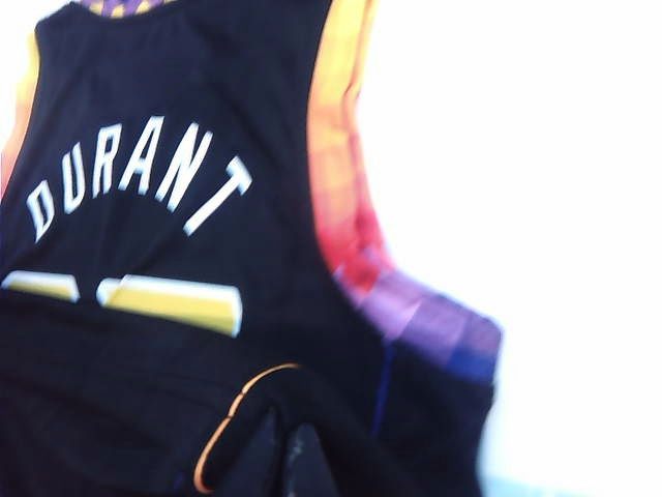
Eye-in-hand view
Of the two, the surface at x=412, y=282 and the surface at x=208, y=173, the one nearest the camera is the surface at x=412, y=282.
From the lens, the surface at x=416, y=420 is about 0.163 m away.
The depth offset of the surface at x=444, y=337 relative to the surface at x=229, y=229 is -0.073 m.
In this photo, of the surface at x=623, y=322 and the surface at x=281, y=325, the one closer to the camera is the surface at x=623, y=322.
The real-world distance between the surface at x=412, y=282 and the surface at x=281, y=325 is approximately 0.059 m.
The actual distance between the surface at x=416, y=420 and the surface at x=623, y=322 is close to 0.074 m.
